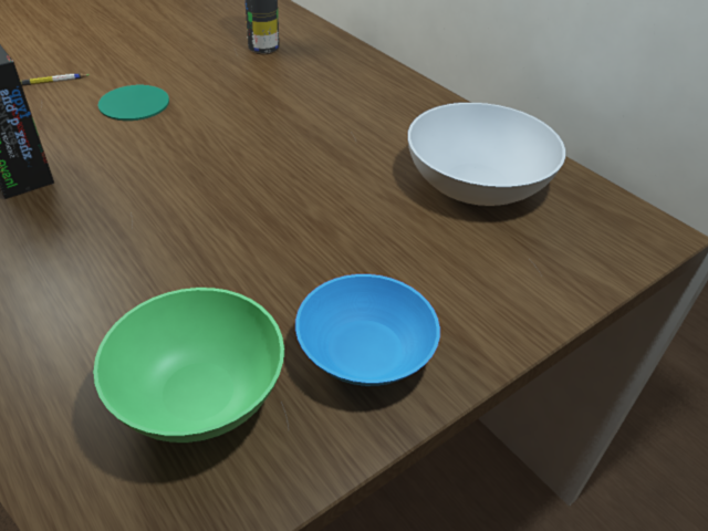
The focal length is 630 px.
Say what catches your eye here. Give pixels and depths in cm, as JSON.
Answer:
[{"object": "coaster", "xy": [133, 103], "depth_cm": 91.5}, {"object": "bowl", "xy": [367, 329], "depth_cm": 61.5}]

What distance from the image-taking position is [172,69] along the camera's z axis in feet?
3.31

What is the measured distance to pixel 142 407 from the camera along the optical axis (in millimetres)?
527

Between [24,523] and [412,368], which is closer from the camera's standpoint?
[24,523]

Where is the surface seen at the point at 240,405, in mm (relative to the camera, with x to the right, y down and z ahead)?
(-98, 121, 539)

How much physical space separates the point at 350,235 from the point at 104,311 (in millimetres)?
278

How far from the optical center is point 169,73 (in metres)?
1.00

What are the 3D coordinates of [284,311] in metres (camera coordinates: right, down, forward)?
(-0.070, 0.046, 0.632)

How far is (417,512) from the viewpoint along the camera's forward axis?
1.15 meters

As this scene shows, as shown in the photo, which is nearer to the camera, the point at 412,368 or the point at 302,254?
the point at 412,368

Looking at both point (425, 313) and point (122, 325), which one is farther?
point (425, 313)

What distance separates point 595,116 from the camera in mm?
806

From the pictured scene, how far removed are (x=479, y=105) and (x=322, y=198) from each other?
0.817ft

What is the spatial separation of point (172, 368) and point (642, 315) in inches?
24.98

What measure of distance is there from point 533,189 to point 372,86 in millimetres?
375

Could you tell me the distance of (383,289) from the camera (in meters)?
0.62

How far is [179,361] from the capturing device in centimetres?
57.3

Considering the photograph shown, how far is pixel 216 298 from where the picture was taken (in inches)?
22.62
